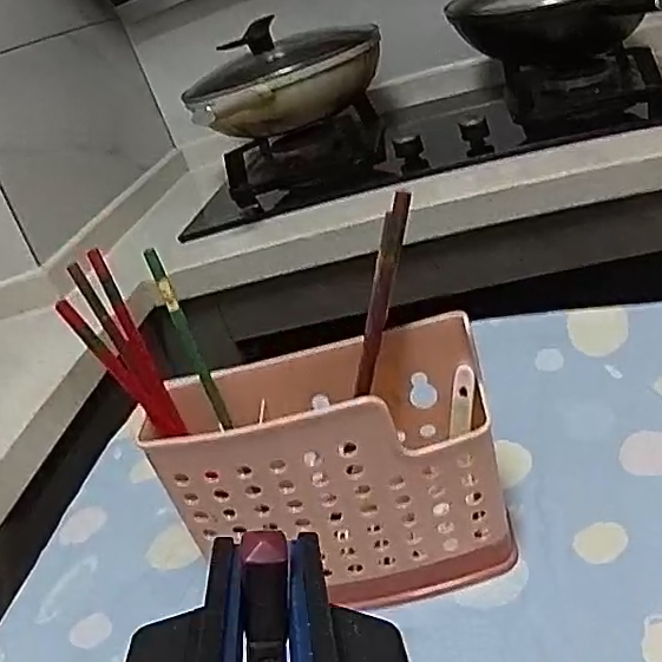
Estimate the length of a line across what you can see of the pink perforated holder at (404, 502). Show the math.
True size ≈ 17.8 cm
Edges: (180, 517), (494, 441)
Size in the image = √((494 - 180)² + (517 - 441)²) = 323 px
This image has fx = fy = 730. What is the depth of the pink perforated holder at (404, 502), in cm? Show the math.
Depth = focal length · true size / size in the image = 730 · 17.8 / 323 = 40.2 cm
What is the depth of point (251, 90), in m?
0.950
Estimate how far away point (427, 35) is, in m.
1.203
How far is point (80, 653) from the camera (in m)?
0.460
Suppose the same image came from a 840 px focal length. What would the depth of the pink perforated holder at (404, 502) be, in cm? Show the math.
Depth = focal length · true size / size in the image = 840 · 17.8 / 323 = 46.3 cm
